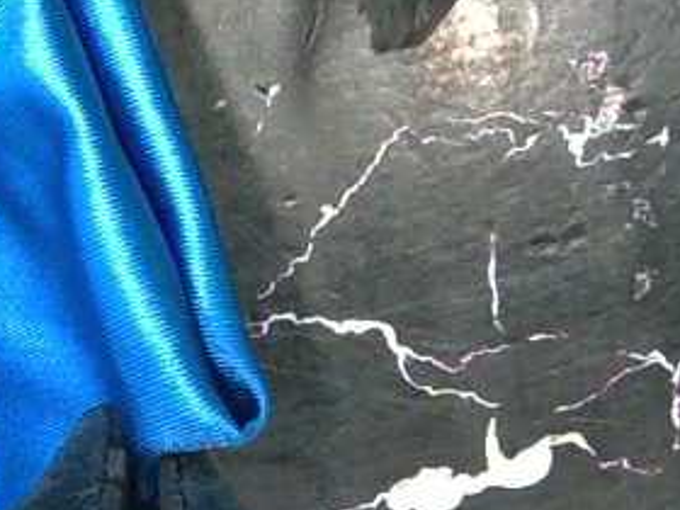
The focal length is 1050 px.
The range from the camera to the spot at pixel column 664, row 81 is 179 millimeters.
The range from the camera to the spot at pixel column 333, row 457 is 182 millimeters.
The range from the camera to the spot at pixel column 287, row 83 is 173 millimeters.
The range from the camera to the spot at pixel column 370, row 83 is 174 millimeters.
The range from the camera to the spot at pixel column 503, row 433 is 184 millimeters.
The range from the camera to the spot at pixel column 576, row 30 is 177 millimeters.
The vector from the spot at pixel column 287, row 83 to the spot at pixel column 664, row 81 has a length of 60 millimeters.
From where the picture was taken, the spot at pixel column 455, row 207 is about 178 millimeters away.
